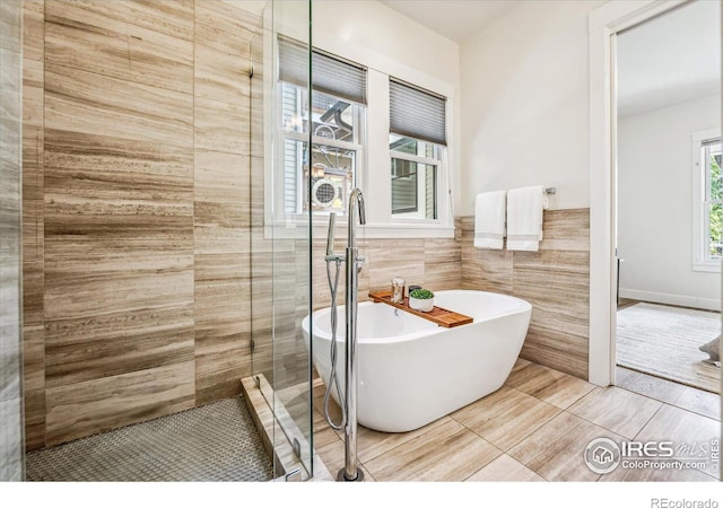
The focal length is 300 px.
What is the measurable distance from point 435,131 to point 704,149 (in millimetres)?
3556

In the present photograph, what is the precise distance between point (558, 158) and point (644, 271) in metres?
3.48

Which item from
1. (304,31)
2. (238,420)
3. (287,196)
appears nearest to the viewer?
(304,31)

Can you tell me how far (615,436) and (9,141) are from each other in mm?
2790

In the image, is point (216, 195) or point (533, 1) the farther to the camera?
point (533, 1)

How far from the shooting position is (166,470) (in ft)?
4.00

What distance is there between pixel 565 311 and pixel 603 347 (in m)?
0.30

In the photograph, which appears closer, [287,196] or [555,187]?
[287,196]

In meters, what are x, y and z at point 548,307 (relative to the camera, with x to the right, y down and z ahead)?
(1.36, 0.39, 2.19)

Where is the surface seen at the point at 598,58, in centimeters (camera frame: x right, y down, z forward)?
(150, -124, 191)

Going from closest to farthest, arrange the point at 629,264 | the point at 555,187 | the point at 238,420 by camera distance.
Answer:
the point at 238,420, the point at 555,187, the point at 629,264

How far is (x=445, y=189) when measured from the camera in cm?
282

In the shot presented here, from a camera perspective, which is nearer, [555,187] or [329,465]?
[329,465]

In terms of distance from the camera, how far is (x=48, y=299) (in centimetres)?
138

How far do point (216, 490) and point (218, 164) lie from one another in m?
1.58

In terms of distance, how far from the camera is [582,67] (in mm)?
2008

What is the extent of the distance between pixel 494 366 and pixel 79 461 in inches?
80.1

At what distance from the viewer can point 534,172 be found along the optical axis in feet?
7.47

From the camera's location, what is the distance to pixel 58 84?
139 cm

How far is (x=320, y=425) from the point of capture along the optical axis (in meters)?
1.51

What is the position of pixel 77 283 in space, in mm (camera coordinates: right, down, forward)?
(-1358, 143, 1437)

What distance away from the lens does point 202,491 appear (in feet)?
2.52

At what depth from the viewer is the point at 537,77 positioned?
2.26 metres
